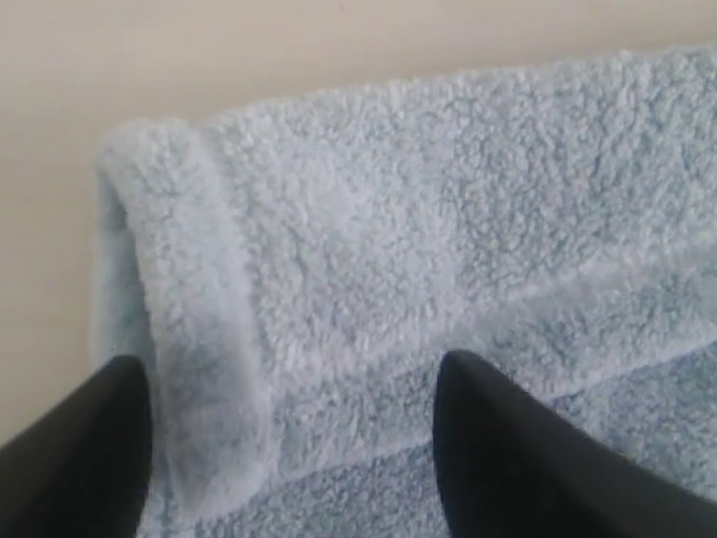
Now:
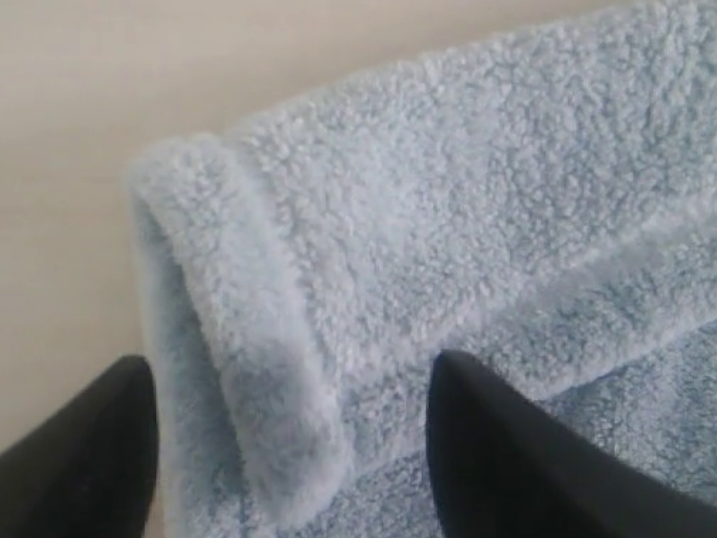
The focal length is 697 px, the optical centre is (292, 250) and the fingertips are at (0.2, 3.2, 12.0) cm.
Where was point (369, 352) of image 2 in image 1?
[311, 355]
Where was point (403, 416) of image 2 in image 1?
[335, 424]
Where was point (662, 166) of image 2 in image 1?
[604, 214]
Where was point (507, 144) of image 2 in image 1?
[460, 174]
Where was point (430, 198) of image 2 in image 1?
[388, 210]
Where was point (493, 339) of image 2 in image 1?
[429, 359]
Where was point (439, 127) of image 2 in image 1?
[396, 149]
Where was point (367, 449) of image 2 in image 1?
[294, 453]
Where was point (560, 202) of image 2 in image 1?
[504, 236]
